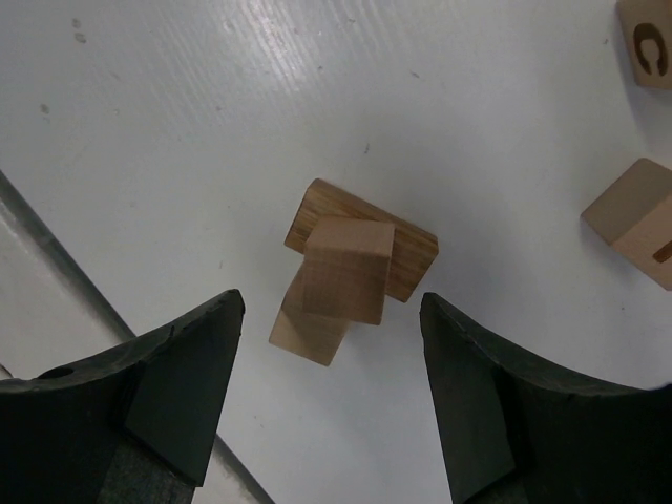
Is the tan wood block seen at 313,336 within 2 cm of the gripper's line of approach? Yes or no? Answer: no
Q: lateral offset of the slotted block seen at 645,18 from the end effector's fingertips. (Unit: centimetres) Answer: right 10 cm
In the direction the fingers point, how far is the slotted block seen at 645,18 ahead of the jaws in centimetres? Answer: 5 cm
